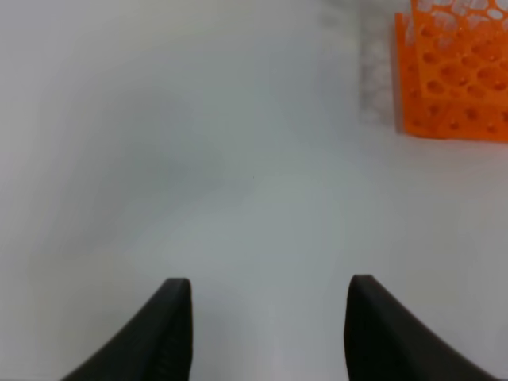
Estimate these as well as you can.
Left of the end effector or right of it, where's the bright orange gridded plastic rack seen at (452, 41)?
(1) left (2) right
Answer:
2
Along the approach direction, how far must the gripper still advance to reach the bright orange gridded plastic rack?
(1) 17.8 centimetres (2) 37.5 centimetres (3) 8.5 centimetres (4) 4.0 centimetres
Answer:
2
